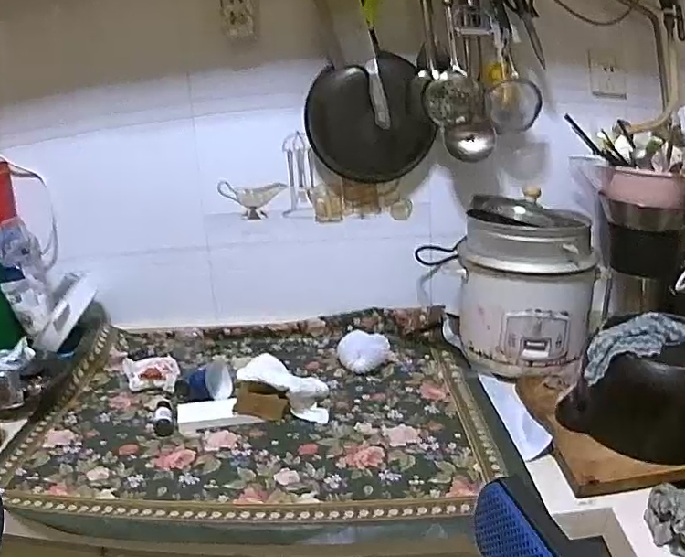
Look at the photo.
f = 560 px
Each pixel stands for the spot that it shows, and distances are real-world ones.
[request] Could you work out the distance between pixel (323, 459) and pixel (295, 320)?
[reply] distance from pixel (323, 459) to pixel (295, 320) is roughly 413 mm
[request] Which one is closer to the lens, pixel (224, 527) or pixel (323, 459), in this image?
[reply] Comparing pixel (224, 527) with pixel (323, 459), the nearer to the camera is pixel (224, 527).
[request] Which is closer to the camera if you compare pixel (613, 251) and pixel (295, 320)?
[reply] Depth-wise, of pixel (613, 251) and pixel (295, 320), the nearer is pixel (613, 251).
